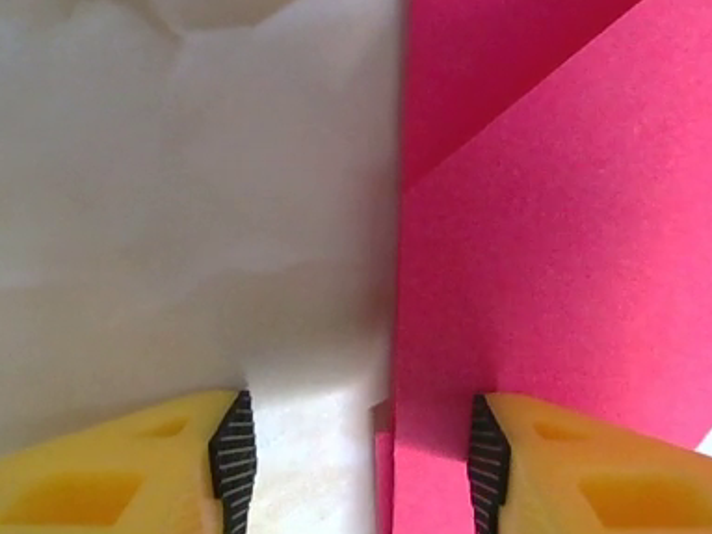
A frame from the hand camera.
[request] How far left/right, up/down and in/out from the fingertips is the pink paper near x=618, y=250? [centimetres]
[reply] 3.9 cm right, 1.1 cm up and 2.4 cm forward.
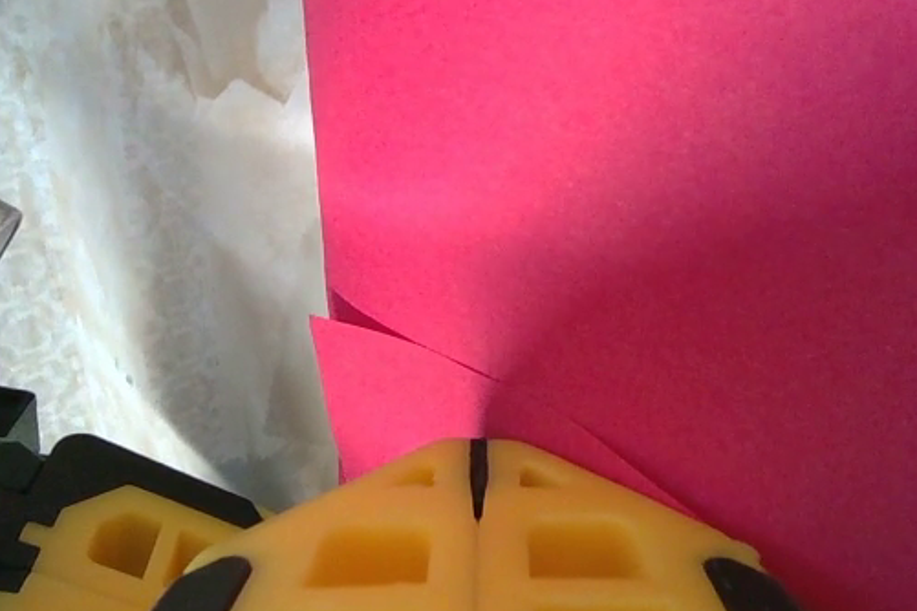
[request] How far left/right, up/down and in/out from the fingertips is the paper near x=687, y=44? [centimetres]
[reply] 1.8 cm right, 5.7 cm up and 0.4 cm back.
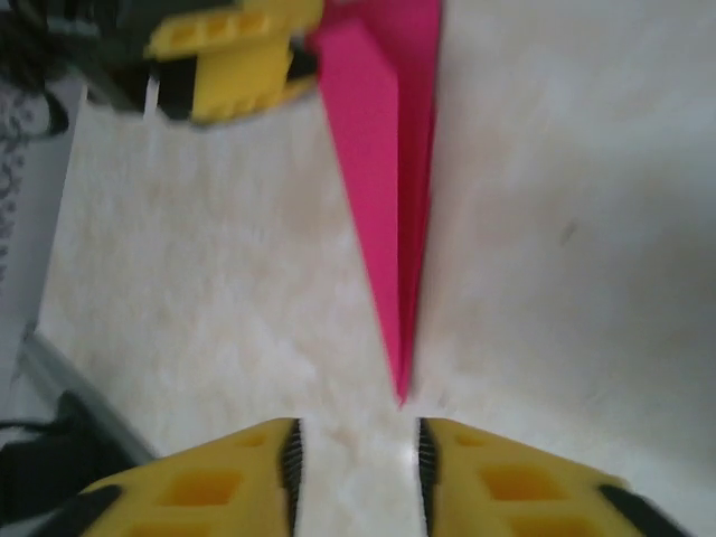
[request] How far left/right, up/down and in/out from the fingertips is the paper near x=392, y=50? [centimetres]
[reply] 1.6 cm right, 7.7 cm up and 15.6 cm forward.
